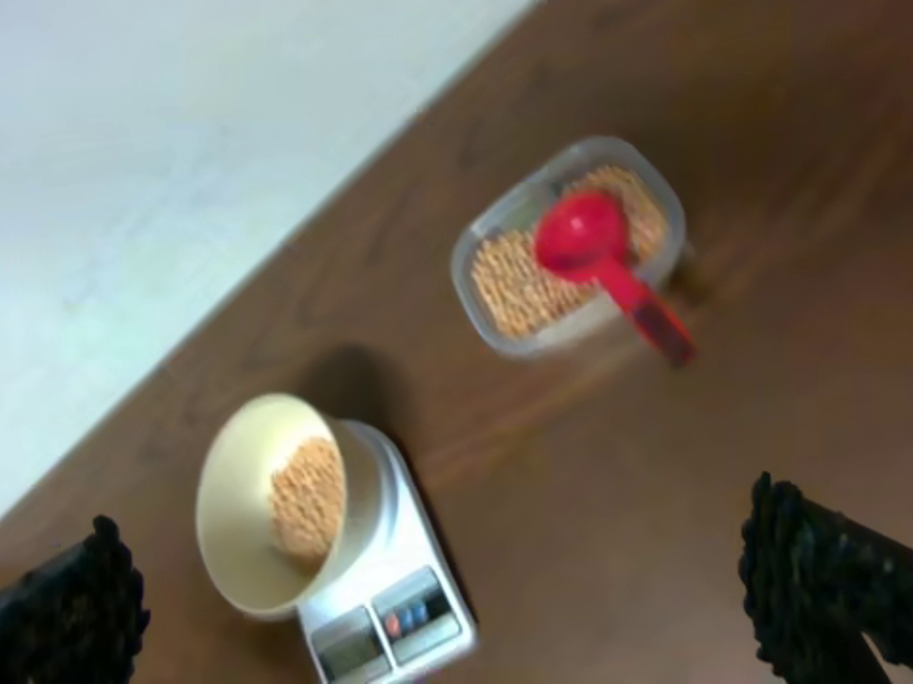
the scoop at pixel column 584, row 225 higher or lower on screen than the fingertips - Higher
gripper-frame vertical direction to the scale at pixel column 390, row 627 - Down
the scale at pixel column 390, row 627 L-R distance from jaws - Left: 2.5 centimeters
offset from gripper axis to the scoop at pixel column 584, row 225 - Right: 11.3 centimeters, down: 3.6 centimeters
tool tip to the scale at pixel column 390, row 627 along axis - 27.9 centimeters
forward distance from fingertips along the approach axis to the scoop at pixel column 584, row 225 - 35.5 centimeters
